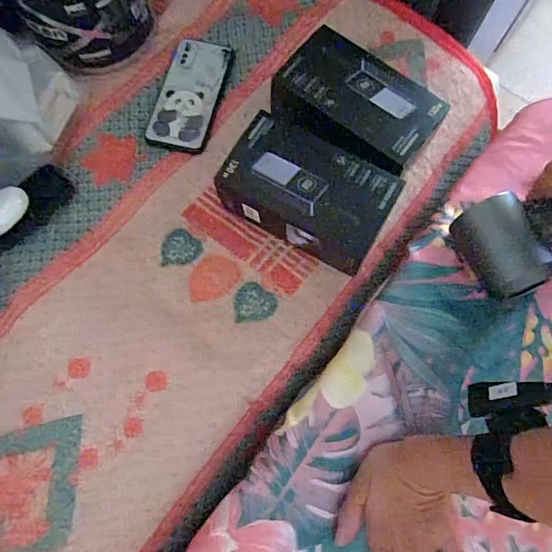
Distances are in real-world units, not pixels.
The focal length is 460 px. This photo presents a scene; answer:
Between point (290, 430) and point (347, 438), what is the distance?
58mm

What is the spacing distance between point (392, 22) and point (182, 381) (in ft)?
1.805

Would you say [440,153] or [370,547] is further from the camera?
[440,153]

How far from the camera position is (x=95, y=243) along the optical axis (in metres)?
0.543

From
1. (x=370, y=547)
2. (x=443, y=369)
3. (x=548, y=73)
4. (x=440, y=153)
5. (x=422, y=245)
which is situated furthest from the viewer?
(x=548, y=73)

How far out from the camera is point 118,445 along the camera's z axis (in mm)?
459

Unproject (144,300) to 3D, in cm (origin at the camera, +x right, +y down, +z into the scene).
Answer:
(-14.7, 2.8, 51.9)

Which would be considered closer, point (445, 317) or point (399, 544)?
point (399, 544)

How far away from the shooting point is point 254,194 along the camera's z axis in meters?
0.489

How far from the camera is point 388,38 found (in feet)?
2.056

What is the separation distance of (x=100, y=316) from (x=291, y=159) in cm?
26.8

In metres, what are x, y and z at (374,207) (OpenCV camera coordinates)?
(0.104, -0.071, 0.477)

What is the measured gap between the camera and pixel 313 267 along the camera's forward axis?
534 millimetres

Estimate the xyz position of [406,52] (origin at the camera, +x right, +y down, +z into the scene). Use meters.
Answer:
(0.177, -0.301, 0.618)

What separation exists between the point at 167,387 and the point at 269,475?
0.138 m

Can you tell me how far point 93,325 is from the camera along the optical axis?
504 mm

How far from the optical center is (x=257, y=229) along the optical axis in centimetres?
54.9

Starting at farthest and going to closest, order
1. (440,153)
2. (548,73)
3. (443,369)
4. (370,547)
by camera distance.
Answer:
(548,73), (440,153), (443,369), (370,547)

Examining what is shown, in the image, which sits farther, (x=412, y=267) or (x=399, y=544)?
(x=412, y=267)

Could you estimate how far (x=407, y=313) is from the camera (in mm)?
493

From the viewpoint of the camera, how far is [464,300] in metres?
0.499

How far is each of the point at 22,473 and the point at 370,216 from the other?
0.427 meters

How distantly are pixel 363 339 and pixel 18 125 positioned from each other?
0.445 metres
